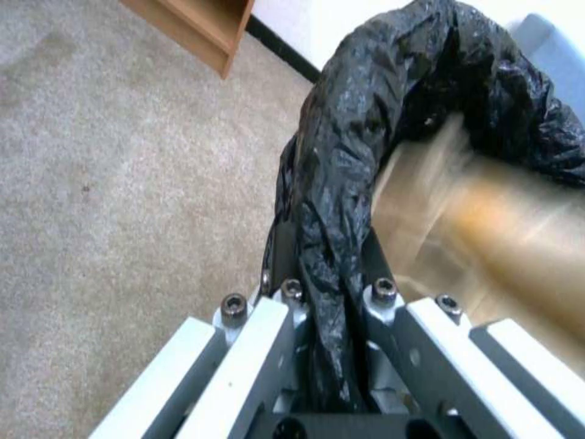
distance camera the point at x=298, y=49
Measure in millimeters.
1086 millimeters
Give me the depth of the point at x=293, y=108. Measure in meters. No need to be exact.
0.97 meters
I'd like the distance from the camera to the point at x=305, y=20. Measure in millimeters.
1040 millimeters
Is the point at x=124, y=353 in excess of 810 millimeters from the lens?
No
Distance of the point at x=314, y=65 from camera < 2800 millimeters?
Yes
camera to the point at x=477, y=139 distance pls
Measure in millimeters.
186 millimeters
